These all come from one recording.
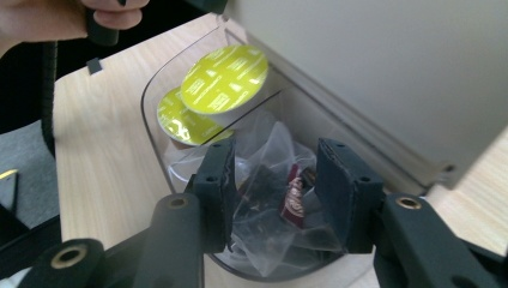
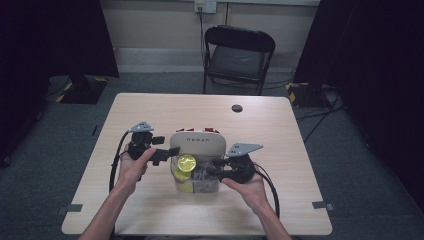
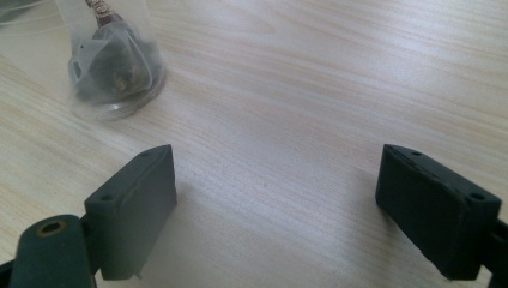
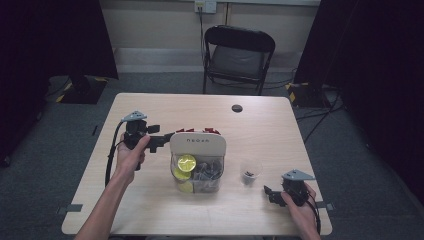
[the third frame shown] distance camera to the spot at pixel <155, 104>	12.8 centimeters
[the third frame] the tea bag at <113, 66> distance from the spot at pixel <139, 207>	8.0 centimeters
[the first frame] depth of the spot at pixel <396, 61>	7.8 centimeters
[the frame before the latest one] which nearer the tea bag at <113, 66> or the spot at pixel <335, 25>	The tea bag at <113, 66>
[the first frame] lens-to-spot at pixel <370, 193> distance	7.3 centimeters
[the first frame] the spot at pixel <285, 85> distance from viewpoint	14.2 centimeters
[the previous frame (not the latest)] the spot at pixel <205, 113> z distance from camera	12.6 centimeters
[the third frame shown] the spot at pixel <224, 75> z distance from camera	13.7 centimeters
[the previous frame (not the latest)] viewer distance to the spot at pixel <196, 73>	13.8 centimeters
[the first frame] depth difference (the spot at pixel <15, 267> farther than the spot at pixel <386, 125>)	26.6 centimeters
